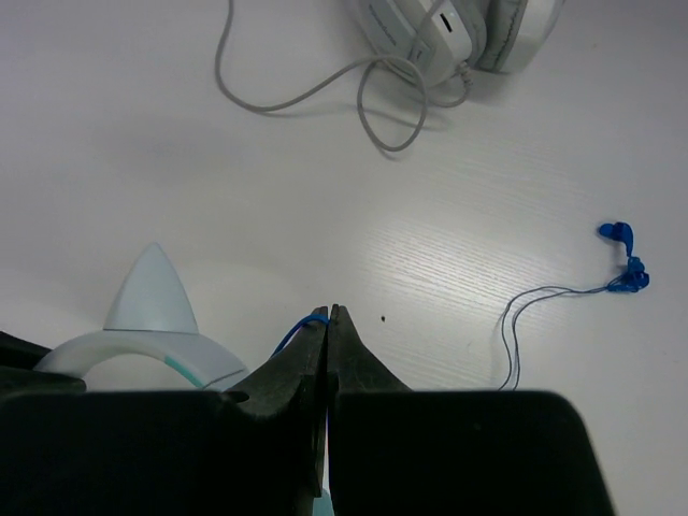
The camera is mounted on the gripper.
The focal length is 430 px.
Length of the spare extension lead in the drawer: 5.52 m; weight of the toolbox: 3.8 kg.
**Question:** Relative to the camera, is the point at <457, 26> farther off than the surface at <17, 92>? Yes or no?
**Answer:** no

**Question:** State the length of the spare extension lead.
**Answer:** 5.52 m

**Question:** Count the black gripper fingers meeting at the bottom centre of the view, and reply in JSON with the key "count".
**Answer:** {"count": 2}

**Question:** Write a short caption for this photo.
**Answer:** Robot gripper holding a blue cord above a table

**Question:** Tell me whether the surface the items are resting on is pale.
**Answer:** Yes, it's pale.

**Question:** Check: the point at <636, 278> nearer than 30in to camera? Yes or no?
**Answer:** yes

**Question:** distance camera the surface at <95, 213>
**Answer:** Estimated at 14.4in.

